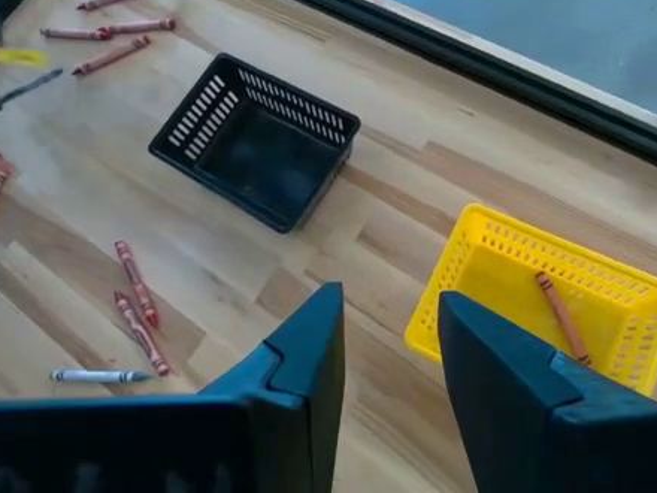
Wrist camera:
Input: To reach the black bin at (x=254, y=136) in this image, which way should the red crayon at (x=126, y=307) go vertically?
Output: up
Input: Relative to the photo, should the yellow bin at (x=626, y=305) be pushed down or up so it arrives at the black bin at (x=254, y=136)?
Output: up
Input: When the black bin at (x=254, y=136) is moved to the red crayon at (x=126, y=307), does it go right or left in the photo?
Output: left
